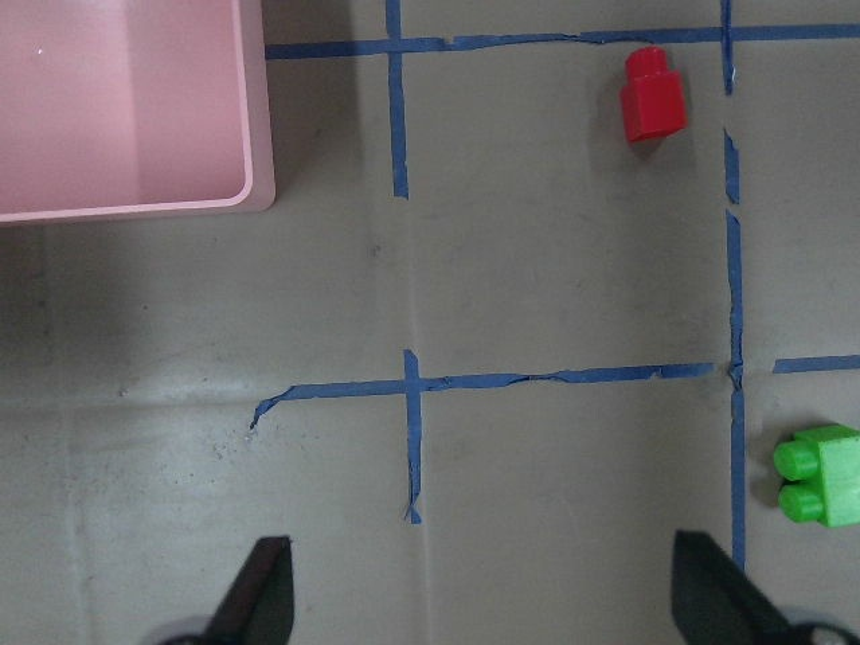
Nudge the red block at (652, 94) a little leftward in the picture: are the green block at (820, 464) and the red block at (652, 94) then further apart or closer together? Further apart.
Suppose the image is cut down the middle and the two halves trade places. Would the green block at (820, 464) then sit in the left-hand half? Yes.
